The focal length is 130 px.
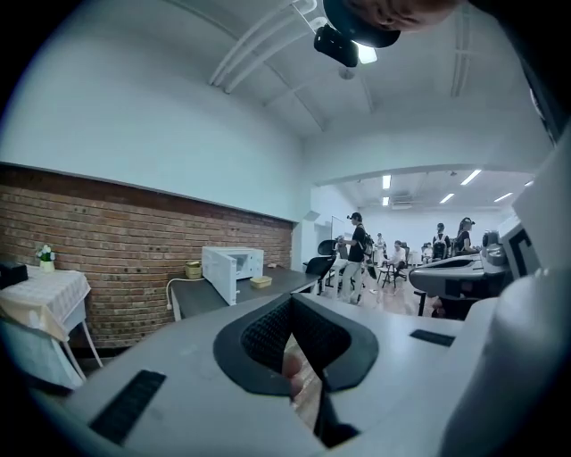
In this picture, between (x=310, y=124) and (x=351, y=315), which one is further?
(x=310, y=124)

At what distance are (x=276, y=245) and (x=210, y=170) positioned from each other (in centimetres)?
128.4

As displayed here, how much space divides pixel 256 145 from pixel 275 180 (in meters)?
0.502

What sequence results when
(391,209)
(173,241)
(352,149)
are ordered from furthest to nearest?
(391,209)
(352,149)
(173,241)

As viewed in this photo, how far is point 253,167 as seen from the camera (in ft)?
4.756

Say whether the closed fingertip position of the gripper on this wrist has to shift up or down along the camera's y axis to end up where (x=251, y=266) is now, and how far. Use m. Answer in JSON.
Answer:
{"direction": "down", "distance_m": 0.270}

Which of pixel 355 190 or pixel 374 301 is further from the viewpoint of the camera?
pixel 355 190

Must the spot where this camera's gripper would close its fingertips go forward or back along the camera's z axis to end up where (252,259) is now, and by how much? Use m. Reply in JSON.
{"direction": "forward", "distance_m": 0.992}

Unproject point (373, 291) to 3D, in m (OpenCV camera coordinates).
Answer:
(1.869, 1.377, 2.481)

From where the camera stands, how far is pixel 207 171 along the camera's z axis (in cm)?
104.2

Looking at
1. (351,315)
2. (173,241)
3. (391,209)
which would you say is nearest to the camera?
(351,315)

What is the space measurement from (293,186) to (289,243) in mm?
925

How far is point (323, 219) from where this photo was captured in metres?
2.962

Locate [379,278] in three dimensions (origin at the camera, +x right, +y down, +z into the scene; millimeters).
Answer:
(2552, 1407, 3174)

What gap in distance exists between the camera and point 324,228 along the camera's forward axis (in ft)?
10.048

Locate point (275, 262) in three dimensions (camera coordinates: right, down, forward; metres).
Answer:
(-0.174, 0.508, 1.926)

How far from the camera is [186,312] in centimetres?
46.6

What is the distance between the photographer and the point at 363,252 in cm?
206.2

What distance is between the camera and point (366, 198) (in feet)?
16.494

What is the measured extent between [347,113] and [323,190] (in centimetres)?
164.8

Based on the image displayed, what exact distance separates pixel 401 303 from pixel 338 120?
135.96 inches

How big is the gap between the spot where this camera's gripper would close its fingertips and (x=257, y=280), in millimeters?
920

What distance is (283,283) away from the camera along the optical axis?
3.470 feet

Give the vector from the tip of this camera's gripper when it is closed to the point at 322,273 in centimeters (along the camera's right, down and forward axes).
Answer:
(42.0, 49.9, 145.1)

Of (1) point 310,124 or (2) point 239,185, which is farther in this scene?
(1) point 310,124

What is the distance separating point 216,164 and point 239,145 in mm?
378

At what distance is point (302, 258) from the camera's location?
2150 millimetres
